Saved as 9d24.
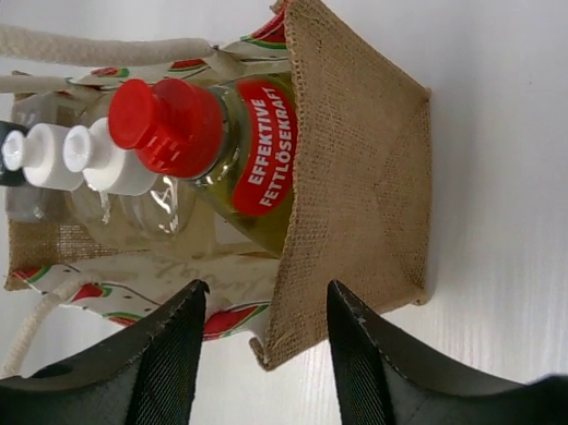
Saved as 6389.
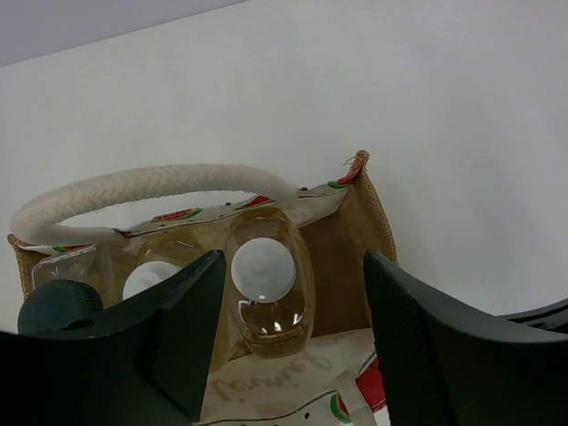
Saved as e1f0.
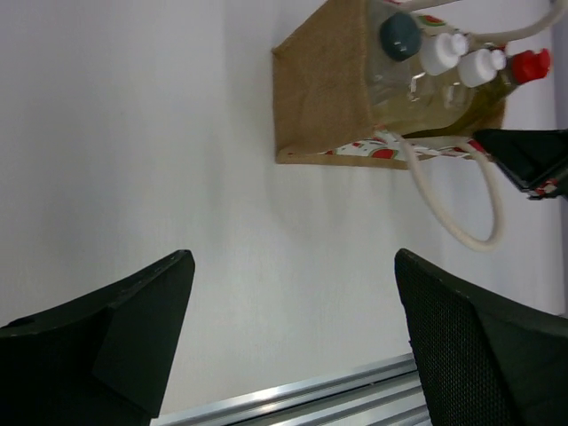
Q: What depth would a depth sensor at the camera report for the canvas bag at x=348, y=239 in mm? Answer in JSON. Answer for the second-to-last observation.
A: {"answer_mm": 351}
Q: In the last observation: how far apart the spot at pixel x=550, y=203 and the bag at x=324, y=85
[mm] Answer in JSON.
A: {"answer_mm": 633}
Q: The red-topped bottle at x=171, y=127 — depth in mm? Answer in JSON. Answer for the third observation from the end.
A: {"answer_mm": 118}
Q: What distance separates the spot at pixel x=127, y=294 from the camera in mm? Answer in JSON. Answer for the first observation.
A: {"answer_mm": 254}
